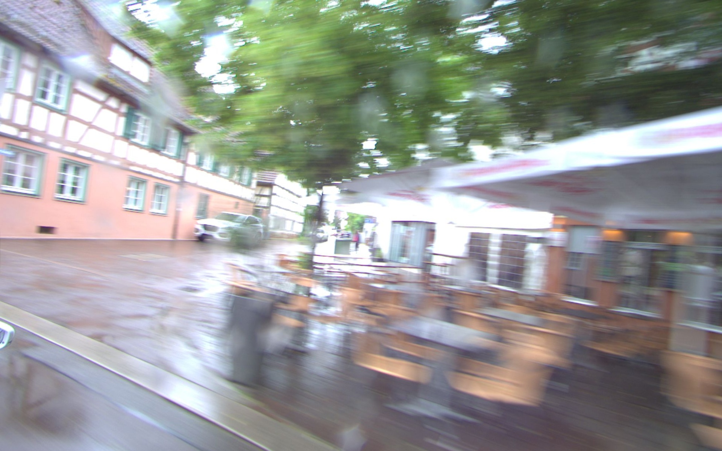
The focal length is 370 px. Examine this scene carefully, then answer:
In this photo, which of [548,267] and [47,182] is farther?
[47,182]

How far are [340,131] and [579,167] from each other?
2.24 metres

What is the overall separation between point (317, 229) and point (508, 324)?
7.52m

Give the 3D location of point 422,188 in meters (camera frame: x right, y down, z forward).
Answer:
(1.38, -1.06, 8.55)

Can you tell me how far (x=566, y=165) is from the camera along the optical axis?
10.7ft

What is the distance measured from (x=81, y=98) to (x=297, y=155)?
10.7m

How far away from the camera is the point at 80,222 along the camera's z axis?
41.1 ft

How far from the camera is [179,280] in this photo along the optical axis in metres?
8.42

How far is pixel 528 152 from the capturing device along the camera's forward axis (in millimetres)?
3706

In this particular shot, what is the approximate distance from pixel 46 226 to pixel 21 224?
70 cm

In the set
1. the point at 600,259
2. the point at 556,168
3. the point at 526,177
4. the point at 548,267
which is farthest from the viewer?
the point at 548,267

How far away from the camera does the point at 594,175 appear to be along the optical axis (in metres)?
5.12

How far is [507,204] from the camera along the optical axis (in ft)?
18.1

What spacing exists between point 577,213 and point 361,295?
3.80 metres

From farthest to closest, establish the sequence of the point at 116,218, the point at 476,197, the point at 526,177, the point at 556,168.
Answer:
the point at 116,218 > the point at 476,197 > the point at 526,177 > the point at 556,168

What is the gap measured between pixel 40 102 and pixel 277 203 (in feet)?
64.1

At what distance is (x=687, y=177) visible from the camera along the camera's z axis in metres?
4.95

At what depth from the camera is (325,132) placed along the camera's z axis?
149 inches

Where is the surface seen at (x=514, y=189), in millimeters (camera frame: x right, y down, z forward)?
(2262, -657, 5513)

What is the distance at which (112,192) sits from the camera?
45.0ft

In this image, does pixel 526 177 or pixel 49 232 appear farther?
pixel 49 232

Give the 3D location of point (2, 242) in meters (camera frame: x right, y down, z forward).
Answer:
(-9.80, 0.17, 10.11)
